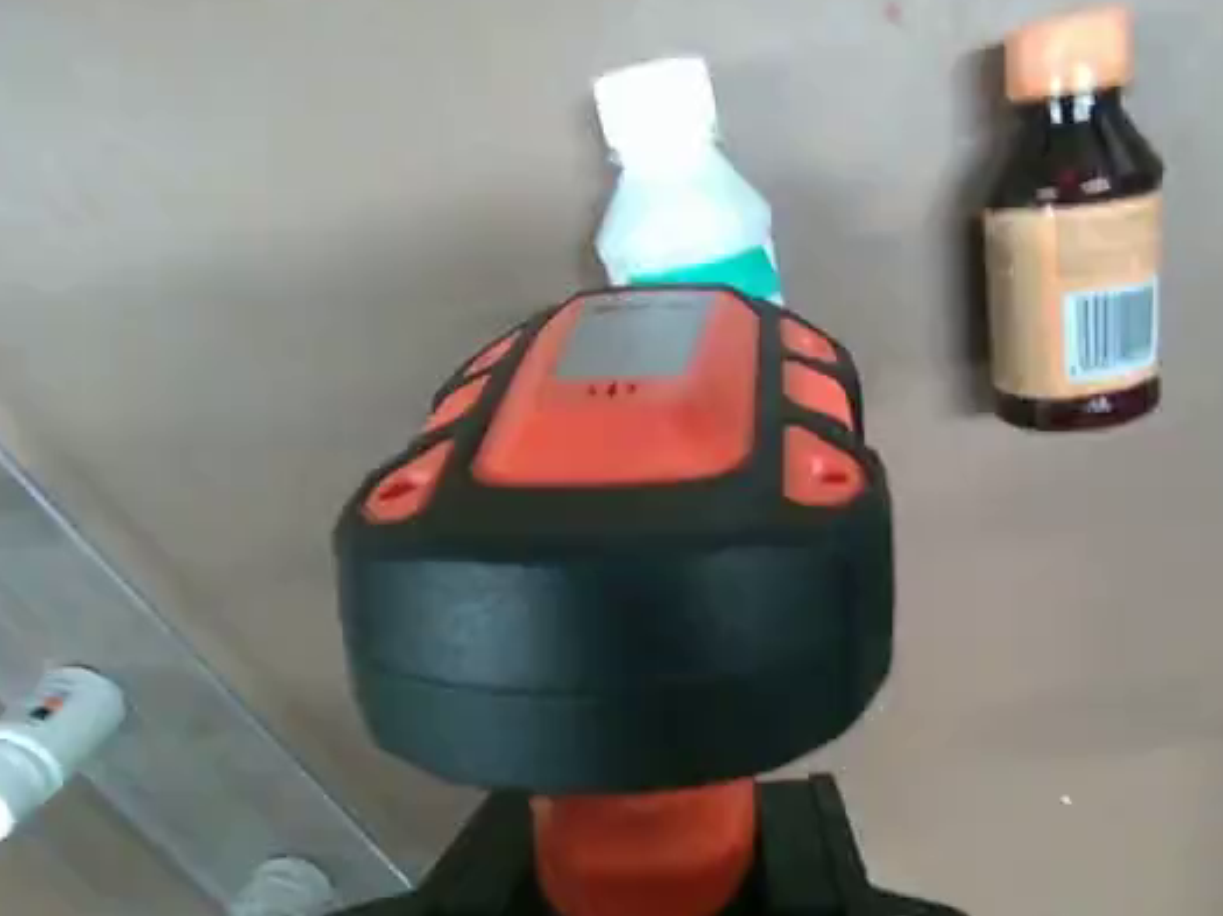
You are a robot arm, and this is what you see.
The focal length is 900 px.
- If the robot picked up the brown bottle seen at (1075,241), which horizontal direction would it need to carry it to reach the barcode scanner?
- left
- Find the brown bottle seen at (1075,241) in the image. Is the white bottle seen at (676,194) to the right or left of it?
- left
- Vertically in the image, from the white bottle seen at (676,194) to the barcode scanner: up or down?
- down
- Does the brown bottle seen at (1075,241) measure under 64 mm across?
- yes
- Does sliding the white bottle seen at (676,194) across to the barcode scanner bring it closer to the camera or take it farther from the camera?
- closer
